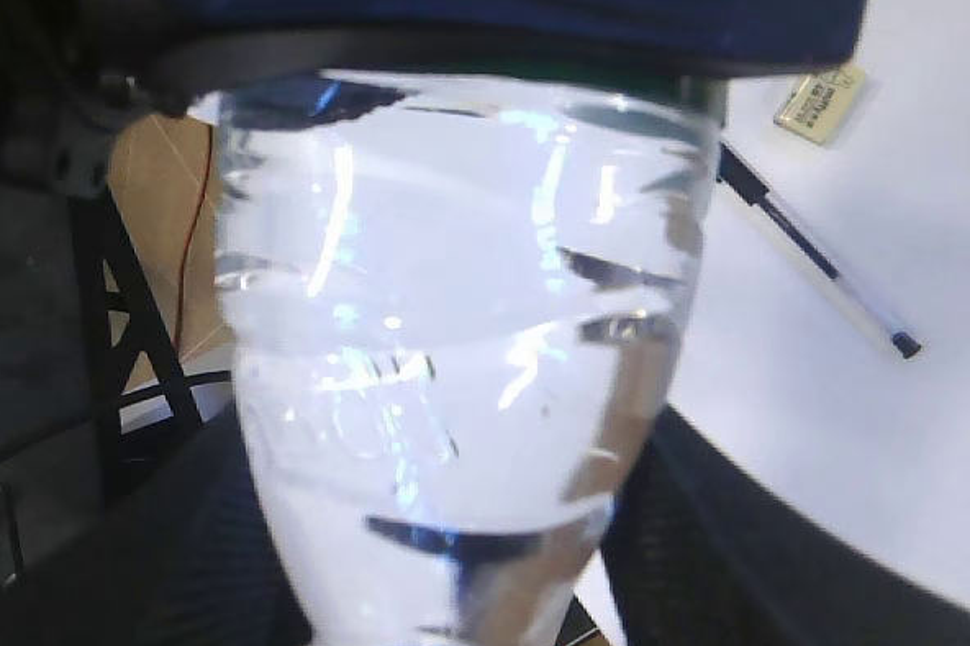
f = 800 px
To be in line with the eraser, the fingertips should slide 15.7 cm to the right.
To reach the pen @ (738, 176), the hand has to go right.
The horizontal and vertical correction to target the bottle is 0.1 cm to the right and 3.9 cm up.
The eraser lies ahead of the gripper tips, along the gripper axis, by 21.7 cm.
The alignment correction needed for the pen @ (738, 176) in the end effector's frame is 13.0 cm to the right and 4.8 cm down.
